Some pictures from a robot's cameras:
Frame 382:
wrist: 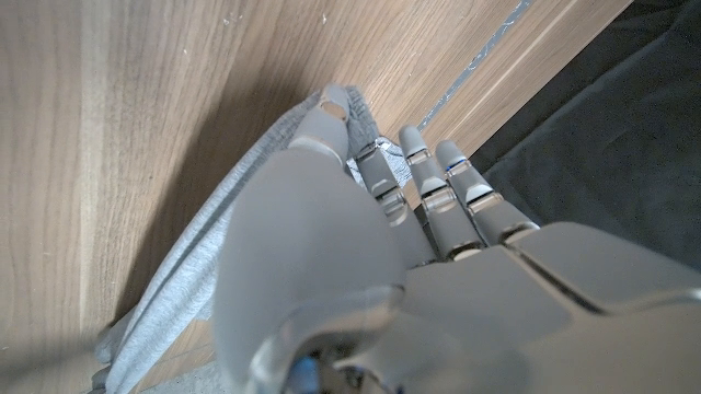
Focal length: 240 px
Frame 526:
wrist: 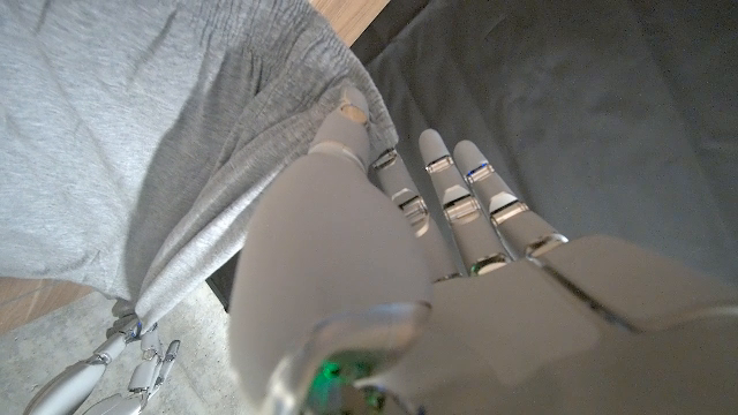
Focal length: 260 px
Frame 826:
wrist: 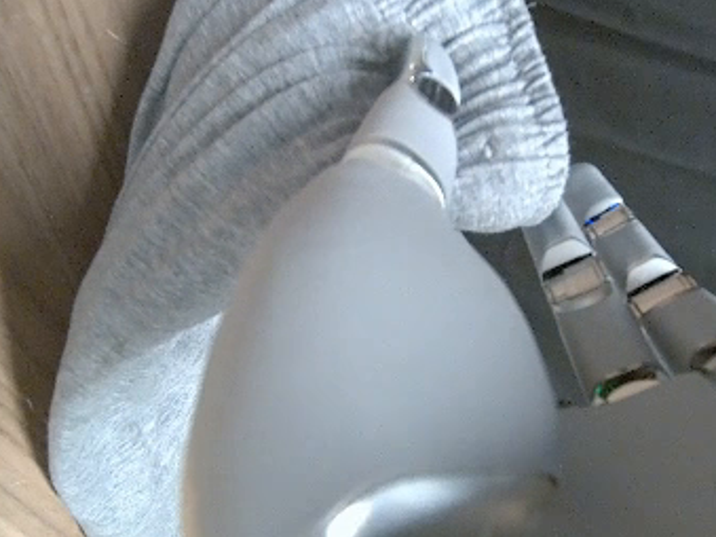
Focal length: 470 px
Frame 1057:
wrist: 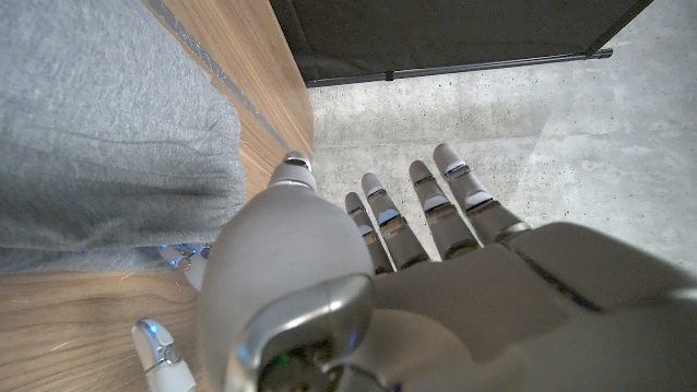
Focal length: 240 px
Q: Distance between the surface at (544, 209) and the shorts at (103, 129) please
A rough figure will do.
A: 940 mm or so.
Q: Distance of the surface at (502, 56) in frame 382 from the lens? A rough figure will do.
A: The surface at (502, 56) in frame 382 sits about 337 mm away.
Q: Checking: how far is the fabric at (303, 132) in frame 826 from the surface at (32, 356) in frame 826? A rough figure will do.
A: Estimated: 143 mm.
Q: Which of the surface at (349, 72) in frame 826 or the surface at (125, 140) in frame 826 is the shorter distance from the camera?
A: The closer one is the surface at (349, 72) in frame 826.
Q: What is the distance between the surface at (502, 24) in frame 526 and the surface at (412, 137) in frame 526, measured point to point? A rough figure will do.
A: Somewhere around 203 mm.
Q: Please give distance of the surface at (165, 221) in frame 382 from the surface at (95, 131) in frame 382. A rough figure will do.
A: Just about 114 mm.
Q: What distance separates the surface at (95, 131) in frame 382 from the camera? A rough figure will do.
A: Roughly 172 mm.
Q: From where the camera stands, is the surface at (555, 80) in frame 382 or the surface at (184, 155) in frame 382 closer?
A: The surface at (184, 155) in frame 382, by the look of it.
